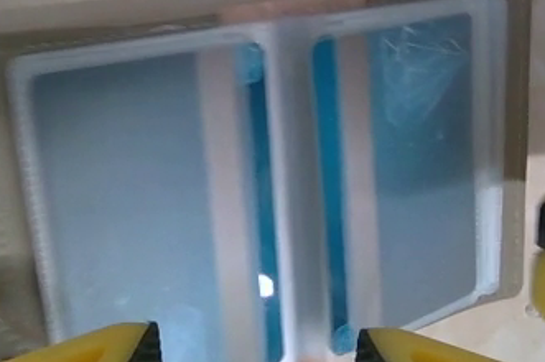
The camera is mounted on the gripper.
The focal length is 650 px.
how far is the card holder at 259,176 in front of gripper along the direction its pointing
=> About 2.6 in
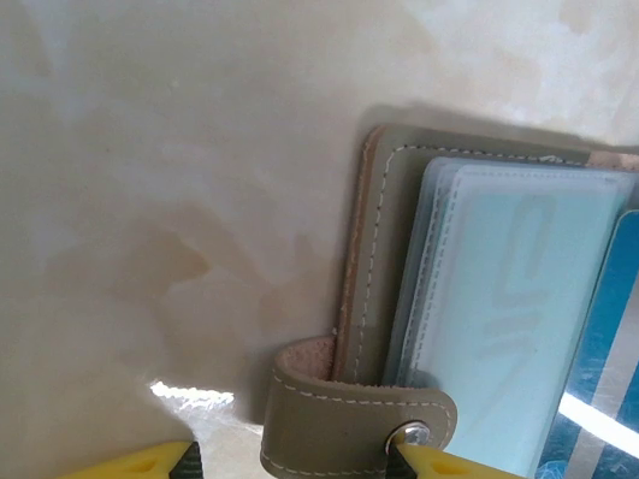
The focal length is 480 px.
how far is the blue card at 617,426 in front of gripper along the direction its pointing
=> About 1.4 in
